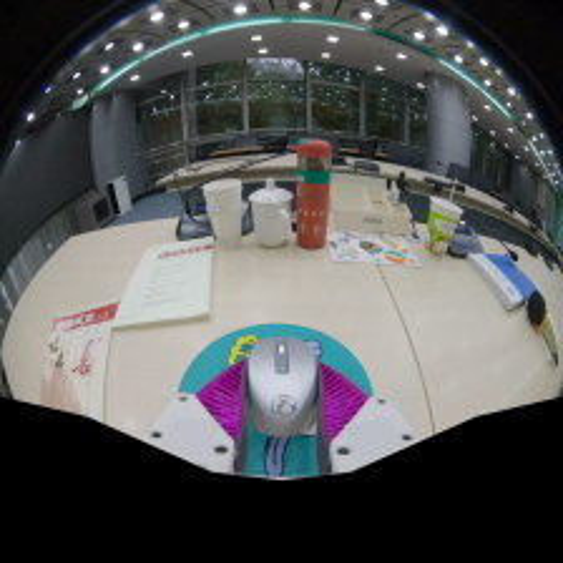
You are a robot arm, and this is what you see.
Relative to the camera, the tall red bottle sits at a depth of 39cm.
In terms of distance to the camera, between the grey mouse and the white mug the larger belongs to the white mug.
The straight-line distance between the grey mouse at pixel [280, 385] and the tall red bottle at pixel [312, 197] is 35cm.
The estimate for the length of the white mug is 14cm.
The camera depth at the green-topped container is 38cm.
